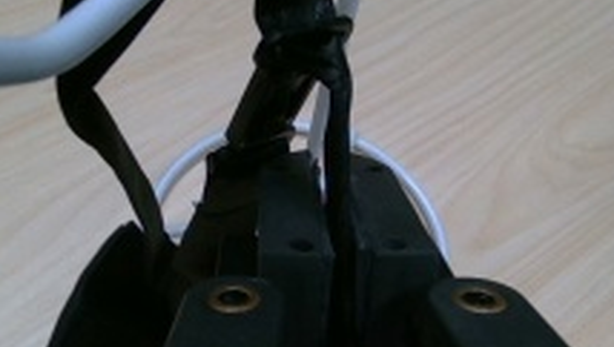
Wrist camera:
How far away does the spot at pixel (279, 316) sit from the point where this was shot? Use millimetres. Roughly is fine. Leave out the unit.
72
Of the spot at pixel (377, 308) and the spot at pixel (225, 12), which sits deeper in the scene?
spot at pixel (225, 12)
Give me the depth of the spot at pixel (483, 170). Use millimetres. Roughly is fine. Leave out the unit.
319
